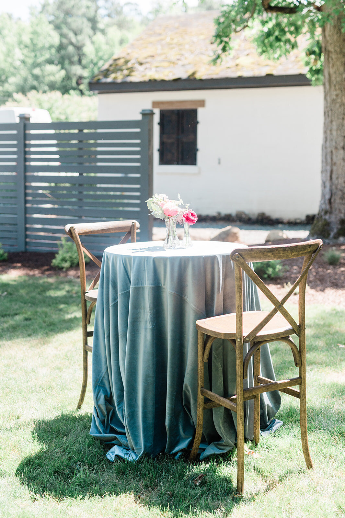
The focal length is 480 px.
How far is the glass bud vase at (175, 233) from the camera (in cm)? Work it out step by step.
Opposite edges: (175, 217), (176, 248)
True size ≈ 19.9 cm
Size in the image = √((176 − 175)² + (248 − 217)²) = 31 px
Distance = focal length × true size ÷ size in the image = 480 × 19.9 ÷ 31 = 308.1 cm
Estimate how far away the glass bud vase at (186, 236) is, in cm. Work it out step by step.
Opposite edges: (183, 220), (183, 247)
True size ≈ 17.4 cm
Size in the image = 247 − 220 = 27 px
Distance = focal length × true size ÷ size in the image = 480 × 17.4 ÷ 27 = 309.3 cm
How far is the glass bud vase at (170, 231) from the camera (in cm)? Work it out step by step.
Opposite edges: (172, 217), (171, 248)
True size ≈ 20.2 cm
Size in the image = √((172 − 171)² + (248 − 217)²) = 31 px
Distance = focal length × true size ÷ size in the image = 480 × 20.2 ÷ 31 = 312.8 cm
